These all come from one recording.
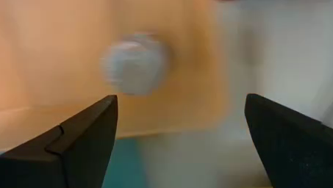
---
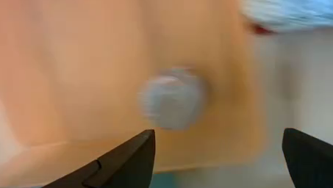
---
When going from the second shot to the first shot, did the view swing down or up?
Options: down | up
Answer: down
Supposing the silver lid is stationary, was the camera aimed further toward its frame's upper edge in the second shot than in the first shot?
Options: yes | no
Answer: yes
